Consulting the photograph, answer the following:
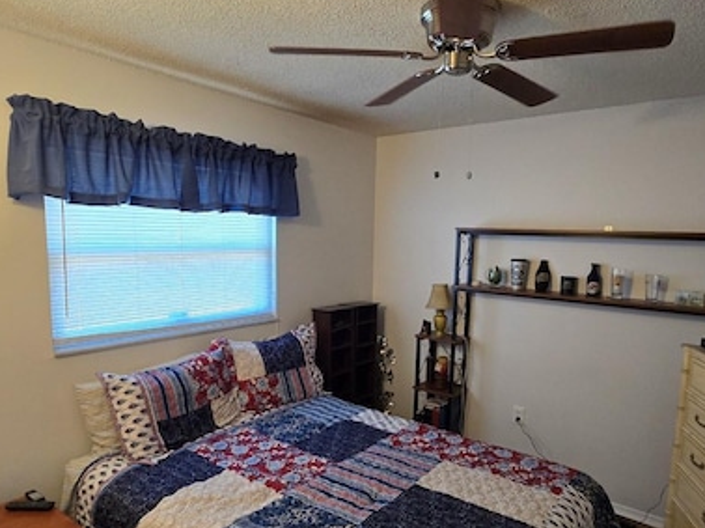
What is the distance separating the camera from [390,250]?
13.3 feet

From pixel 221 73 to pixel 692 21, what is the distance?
2.19 m

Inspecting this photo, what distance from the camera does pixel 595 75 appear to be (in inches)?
97.2

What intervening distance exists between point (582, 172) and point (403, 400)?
7.36 feet

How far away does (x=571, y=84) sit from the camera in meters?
2.62

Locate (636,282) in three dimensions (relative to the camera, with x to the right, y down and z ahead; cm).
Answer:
(177, 13, 288)

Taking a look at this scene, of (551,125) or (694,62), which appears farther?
(551,125)

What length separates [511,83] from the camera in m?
1.91

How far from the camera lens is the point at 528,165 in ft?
10.9

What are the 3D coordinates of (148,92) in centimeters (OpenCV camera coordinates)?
(-107, -89, 266)

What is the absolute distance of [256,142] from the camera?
10.5ft

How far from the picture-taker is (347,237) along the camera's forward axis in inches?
153

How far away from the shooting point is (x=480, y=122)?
3.50 meters

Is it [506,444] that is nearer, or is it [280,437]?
[280,437]

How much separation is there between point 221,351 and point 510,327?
1.98 metres

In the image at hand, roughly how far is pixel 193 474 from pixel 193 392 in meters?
0.52

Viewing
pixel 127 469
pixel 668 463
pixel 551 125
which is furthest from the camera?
pixel 551 125

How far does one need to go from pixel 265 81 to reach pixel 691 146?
247 cm

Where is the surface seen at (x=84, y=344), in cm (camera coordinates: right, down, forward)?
(-134, 42, 244)

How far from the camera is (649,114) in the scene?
287cm

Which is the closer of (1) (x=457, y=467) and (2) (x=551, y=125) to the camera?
(1) (x=457, y=467)

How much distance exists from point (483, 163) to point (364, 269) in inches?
50.7

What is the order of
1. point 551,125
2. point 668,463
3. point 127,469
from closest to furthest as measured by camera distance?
point 127,469 → point 668,463 → point 551,125
